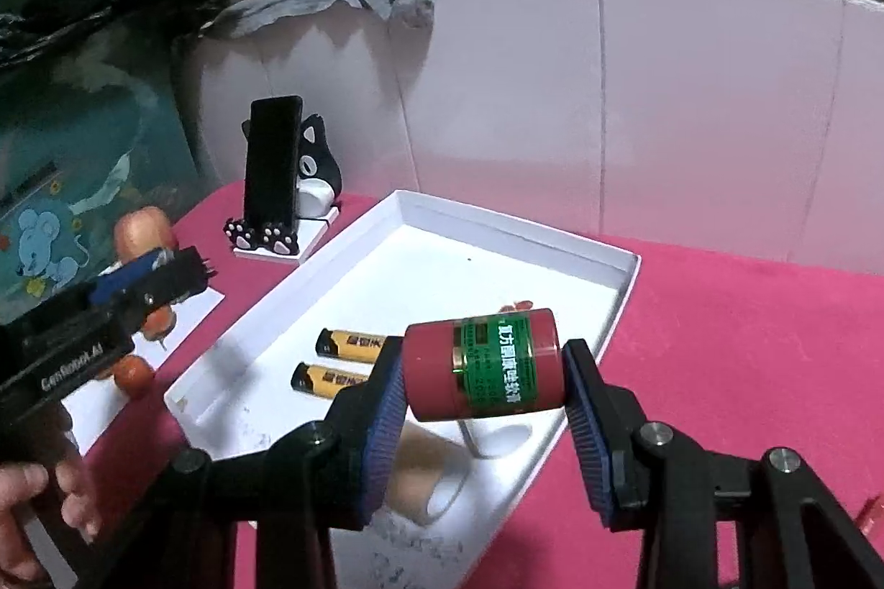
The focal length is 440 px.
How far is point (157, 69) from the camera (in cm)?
45.3
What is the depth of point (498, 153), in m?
0.412
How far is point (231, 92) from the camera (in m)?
0.501
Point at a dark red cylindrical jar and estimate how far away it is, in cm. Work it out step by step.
Location: (488, 364)
Endpoints: (403, 375), (560, 356)
Span in pixels = sqrt((560 - 403)**2 + (375 - 356)**2) = 158 px
Physical span ~ 3.8 cm
Distance from the camera = focal length * physical span / span in pixels = 440 * 3.8 / 158 = 10.6 cm
